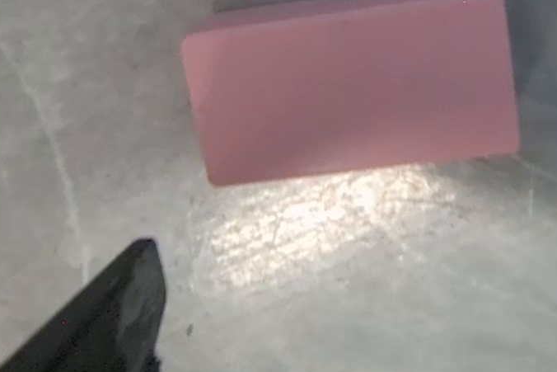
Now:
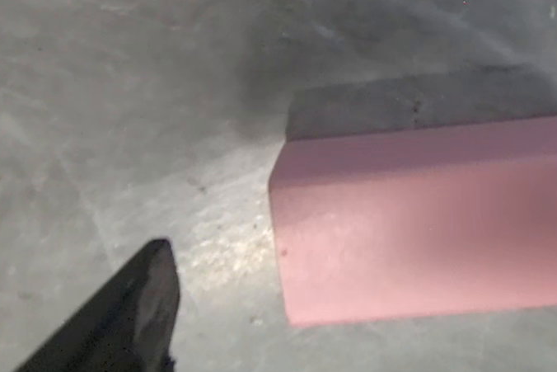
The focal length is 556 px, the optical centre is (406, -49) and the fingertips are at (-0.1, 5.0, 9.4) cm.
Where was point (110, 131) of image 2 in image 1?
[43, 11]
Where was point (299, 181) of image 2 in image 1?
[215, 48]
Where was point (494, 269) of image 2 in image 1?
[413, 129]
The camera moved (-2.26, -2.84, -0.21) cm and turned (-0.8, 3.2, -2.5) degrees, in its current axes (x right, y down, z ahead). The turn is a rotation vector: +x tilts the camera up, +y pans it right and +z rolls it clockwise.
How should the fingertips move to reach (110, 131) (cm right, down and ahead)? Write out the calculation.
Same point in image 1: (43, 11)
Lens distortion: small
Without the rotation = (43, 11) rotated by (0.8, -3.2, 2.5) degrees = (-5, -12)
Shift in y = -12 - 131 = -143 px
Pixels from centre = -12 - (-49) = 37 px
Depth = (focal length * move down - pixels from centre * move ahead) / shift = (556 * (-2.84) - 37 * (-0.21)) / (-143) = (-1579.04 - (-7.77)) / (-143) = -1571.27 / (-143) = 11.0 cm
Right of the camera ≈ -5.8 cm
Down from the camera ≈ 3.3 cm
From the fingertips = (right, down, depth) - fingertips = (-5.8, 3.3, 11.0) - (-0.1, 5.0, 9.4) = (-5.7, -1.7, 1.6) cm
Between the fingers? no
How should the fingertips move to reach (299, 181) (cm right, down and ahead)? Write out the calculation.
Same point in image 1: (215, 48)
Lens distortion: small
Without the rotation = (215, 48) rotated by (0.8, -3.2, 2.5) degrees = (176, 33)
Shift in y = 33 - 181 = -148 px
Pixels from centre = 33 - (-49) = 82 px
Depth = (focal length * move down - pixels from centre * move ahead) / shift = (556 * (-2.84) - 82 * (-0.21)) / (-148) = (-1579.04 - (-17.22)) / (-148) = -1561.82 / (-148) = 10.6 cm
Right of the camera ≈ -2.0 cm
Down from the camera ≈ 4.1 cm
From the fingertips = (right, down, depth) - fingertips = (-2.0, 4.1, 10.6) - (-0.1, 5.0, 9.4) = (-1.9, -0.9, 1.2) cm
Between the fingers? maybe
